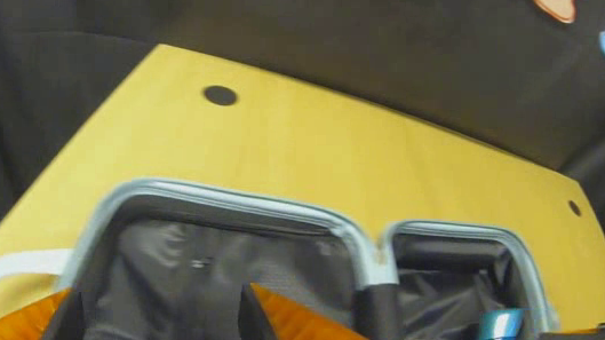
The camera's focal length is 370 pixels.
I'd like to know the distance between pixel (444, 187) and pixel (446, 176). Give it in inches. Tell me briefly. -> Roughly 1.3 inches in a straight line.
What is the true 3D distance from pixel (237, 100) to pixel (161, 223)? Give it in inches. Tell me briefly. -> Approximately 11.5 inches.
Tell me how far it is between pixel (387, 254) and pixel (1, 42). Give it in inches. Answer in a sentence. -> It comes to 28.2 inches.
Is pixel (387, 254) in front of pixel (224, 1), as seen from the camera? -> Yes.
What is the distance between the camera and pixel (446, 176)? Give it in inches. Tell me briefly. -> About 21.8 inches from the camera.
How far into the scene is pixel (1, 42), counting from the camera? Give it in inches. Answer in a sentence. -> Its depth is about 18.1 inches.
What's the distance to pixel (161, 223) from the camera position? Give it in inches. Tell me briefly. -> About 11.0 inches.
Camera distance of pixel (444, 187)? Give it in inches. Tell me briefly. -> 20.9 inches.
